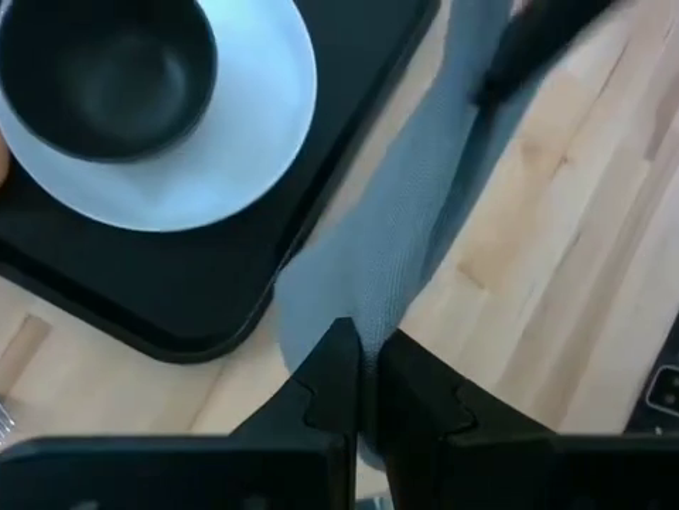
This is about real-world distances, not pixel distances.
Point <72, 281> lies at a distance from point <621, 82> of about 56 centimetres.
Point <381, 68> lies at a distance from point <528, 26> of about 39 centimetres.
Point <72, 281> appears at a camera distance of 38 centimetres.
